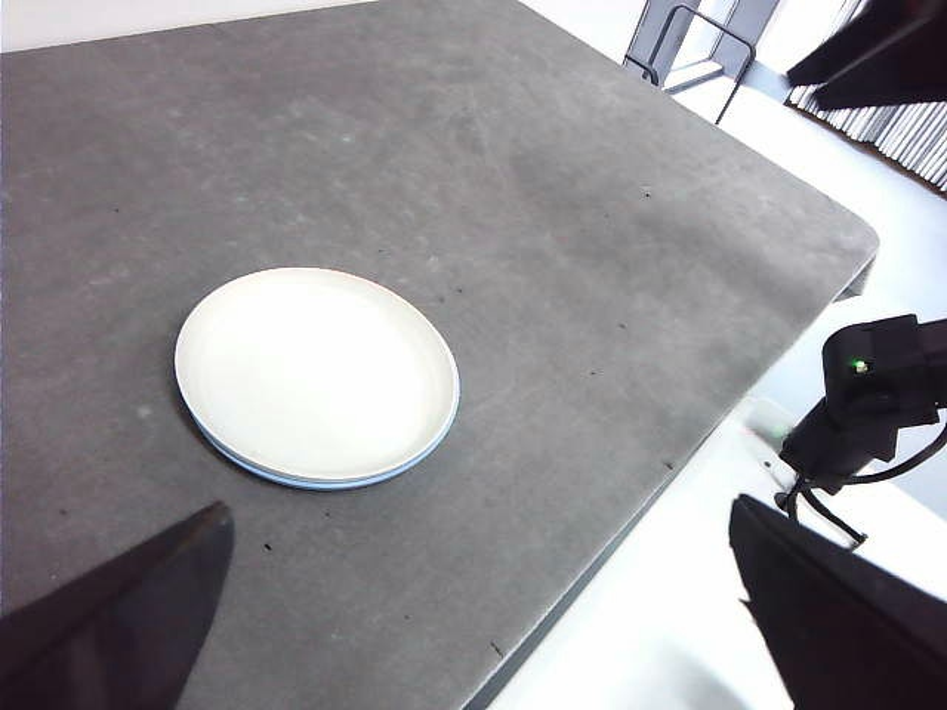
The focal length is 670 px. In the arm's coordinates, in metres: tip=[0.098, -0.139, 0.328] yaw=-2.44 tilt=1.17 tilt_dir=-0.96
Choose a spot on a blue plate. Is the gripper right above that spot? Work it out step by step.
Blue plate: at (354, 482)
Going straight down, the gripper lands: below the picture
Error right in the picture ≈ -0.030 m
Error up in the picture ≈ 0.208 m
Picture right, in the arm's axes = (cos(yaw), sin(yaw)) = (cos(-2.44), sin(-2.44)) = (-0.764, -0.645)
Picture up, in the arm's axes = (-sin(yaw), cos(yaw)) = (0.645, -0.764)
Move = error right × picture right + error up × picture up = -0.030 × (-0.764, -0.645) + 0.208 × (0.645, -0.764) = (0.157, -0.140) m
Target = tip + move = (0.098, -0.139) + (0.157, -0.140) = (0.255, -0.279) m
Distance to move = √(0.157² + (-0.140)²) = 0.210 m
Lined up (within 0.02 m)? 0.210 ≥ 0.02, so no
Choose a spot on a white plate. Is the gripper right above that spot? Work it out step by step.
White plate: at (314, 373)
Going straight down, the gripper lands: below the picture
Error right in the picture ≈ -0.075 m
Error up in the picture ≈ 0.302 m
Picture right, in the arm's axes = (cos(yaw), sin(yaw)) = (cos(-2.44), sin(-2.44)) = (-0.764, -0.645)
Picture up, in the arm's axes = (-sin(yaw), cos(yaw)) = (0.645, -0.764)
Move = error right × picture right + error up × picture up = -0.075 × (-0.764, -0.645) + 0.302 × (0.645, -0.764) = (0.252, -0.182) m
Target = tip + move = (0.098, -0.139) + (0.252, -0.182) = (0.350, -0.321) m
Distance to move = √(0.252² + (-0.182)²) = 0.311 m
Lined up (within 0.02 m)? 0.311 ≥ 0.02, so no
